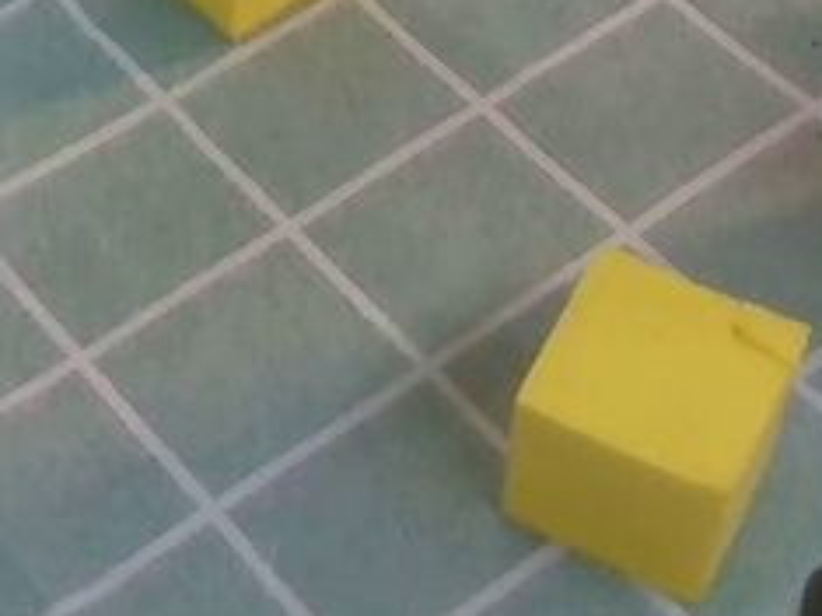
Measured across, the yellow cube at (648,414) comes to 0.04 m.
